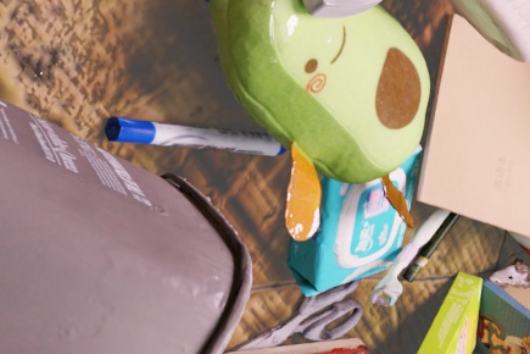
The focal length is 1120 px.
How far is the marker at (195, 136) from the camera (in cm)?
74.6
